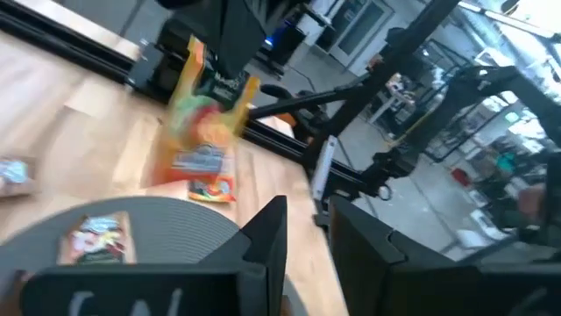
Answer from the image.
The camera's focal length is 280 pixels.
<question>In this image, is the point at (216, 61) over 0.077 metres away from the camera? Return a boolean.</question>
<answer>true</answer>
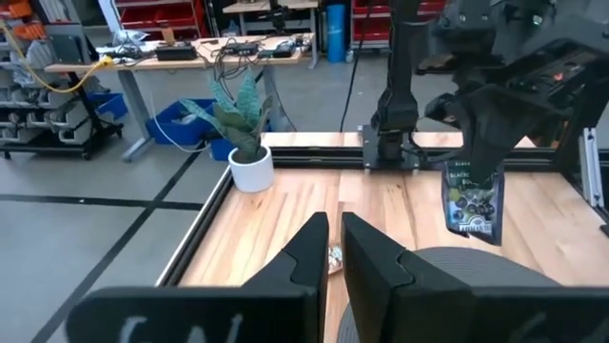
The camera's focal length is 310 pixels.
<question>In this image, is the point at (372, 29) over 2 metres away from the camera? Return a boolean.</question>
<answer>true</answer>
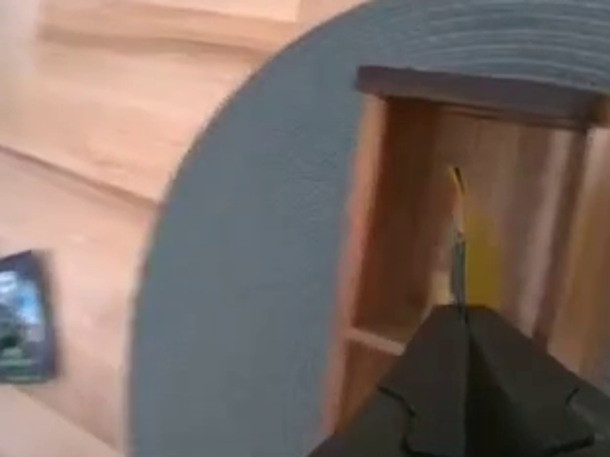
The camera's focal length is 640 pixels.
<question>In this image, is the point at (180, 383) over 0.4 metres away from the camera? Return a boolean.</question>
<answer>false</answer>
